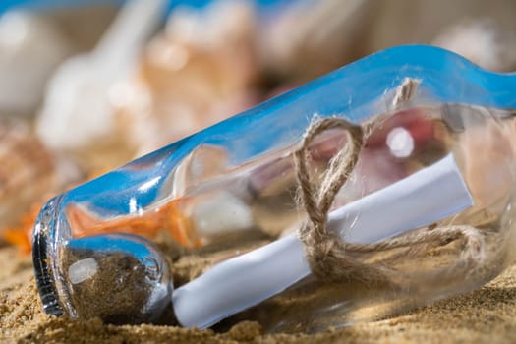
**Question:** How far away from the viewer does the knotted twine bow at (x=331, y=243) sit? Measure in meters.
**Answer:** 0.174 meters

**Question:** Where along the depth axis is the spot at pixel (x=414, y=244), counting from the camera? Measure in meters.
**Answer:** 0.176 meters

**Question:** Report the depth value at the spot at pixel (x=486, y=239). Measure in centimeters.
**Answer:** 17.8 centimeters

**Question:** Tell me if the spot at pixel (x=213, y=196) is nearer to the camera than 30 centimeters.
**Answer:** Yes

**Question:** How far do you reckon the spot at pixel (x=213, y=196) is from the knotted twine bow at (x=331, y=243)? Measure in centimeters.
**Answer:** 2.6 centimeters

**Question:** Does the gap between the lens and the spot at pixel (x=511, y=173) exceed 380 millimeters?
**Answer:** No

